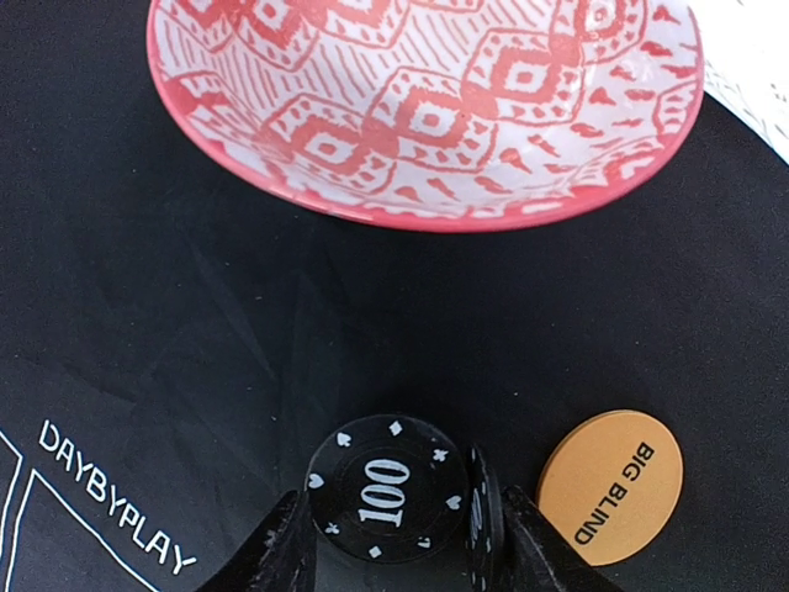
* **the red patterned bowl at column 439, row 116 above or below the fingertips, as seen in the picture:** Above.
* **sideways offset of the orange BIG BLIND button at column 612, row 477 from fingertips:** Right 60mm.
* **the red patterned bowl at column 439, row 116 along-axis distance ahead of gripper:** 55mm.
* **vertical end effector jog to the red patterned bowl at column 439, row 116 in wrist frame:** Up 85mm.
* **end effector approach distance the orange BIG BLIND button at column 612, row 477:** 6mm.
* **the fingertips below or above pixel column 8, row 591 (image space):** Above.
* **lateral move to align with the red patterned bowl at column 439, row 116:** Right 10mm.
